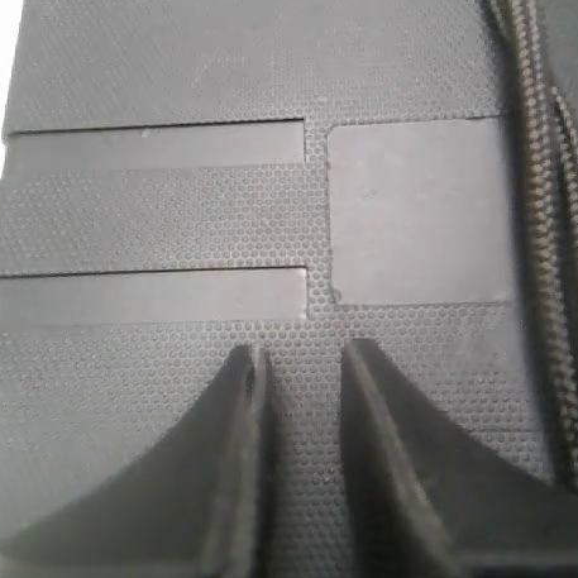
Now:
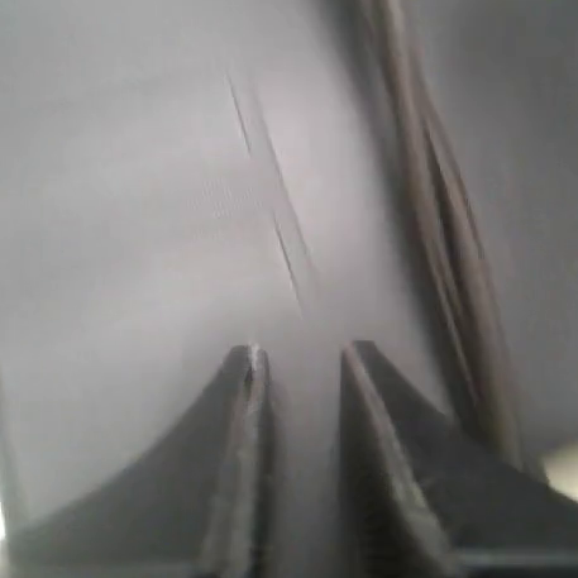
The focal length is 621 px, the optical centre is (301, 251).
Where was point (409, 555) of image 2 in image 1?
on the gripper
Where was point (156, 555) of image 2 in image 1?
on the gripper
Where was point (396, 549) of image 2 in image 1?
on the gripper
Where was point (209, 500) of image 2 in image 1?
on the gripper
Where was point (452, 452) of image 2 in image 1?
on the gripper
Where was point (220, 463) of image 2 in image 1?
on the gripper
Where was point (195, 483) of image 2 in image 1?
on the gripper
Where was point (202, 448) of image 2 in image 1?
on the gripper
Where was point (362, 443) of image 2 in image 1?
on the gripper
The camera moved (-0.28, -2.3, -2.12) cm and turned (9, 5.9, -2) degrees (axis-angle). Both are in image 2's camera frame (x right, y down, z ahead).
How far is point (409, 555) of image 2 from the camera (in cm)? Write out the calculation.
Same point in image 1: it moves with the camera, so can't triangulate
Depth ≈ 5.7 cm
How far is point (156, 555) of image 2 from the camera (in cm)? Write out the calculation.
Same point in image 1: it moves with the camera, so can't triangulate
Depth ≈ 5.2 cm
